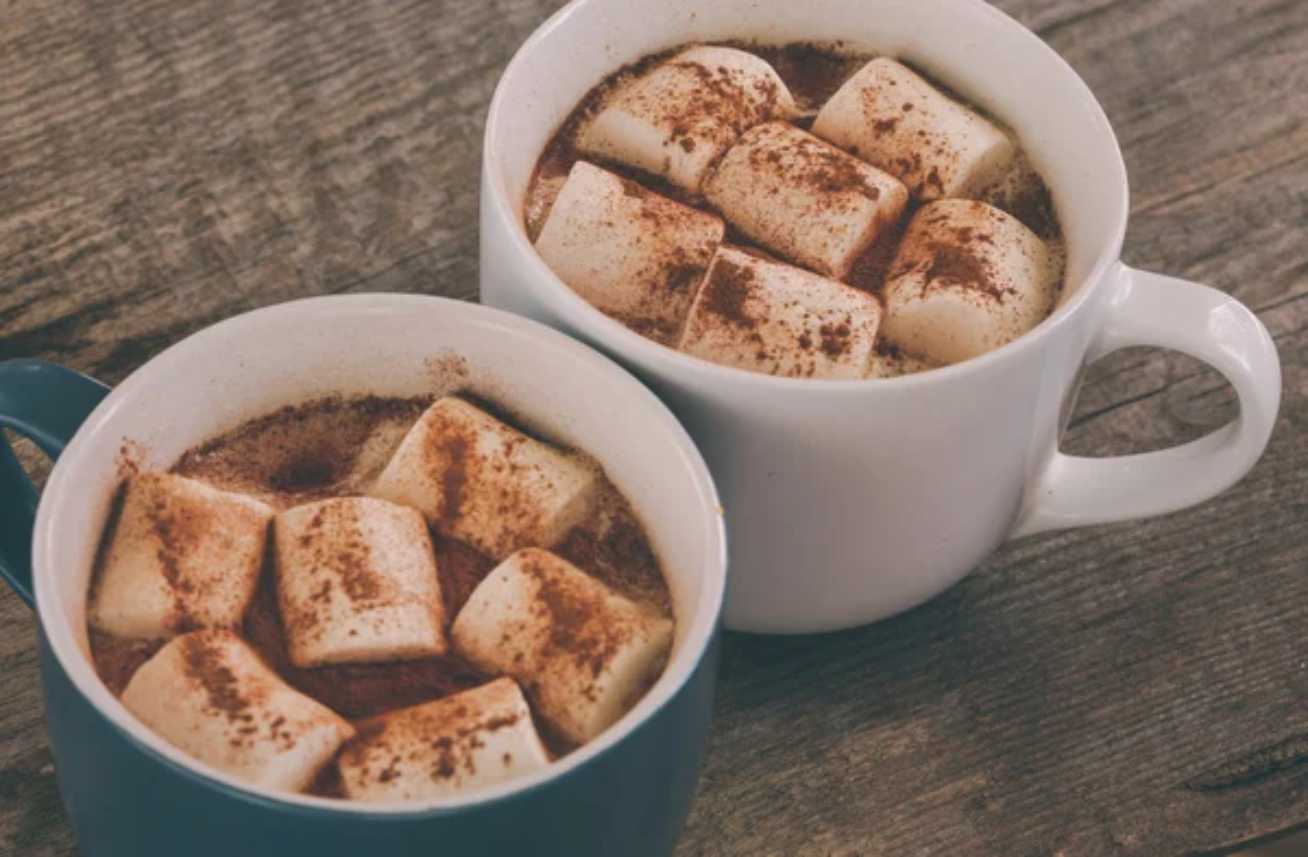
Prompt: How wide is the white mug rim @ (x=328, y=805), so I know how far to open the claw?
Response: 9.3 cm

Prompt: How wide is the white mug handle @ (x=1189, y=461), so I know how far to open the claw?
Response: 3.1 cm

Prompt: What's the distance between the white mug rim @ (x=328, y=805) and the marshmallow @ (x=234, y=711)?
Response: 2.5 cm

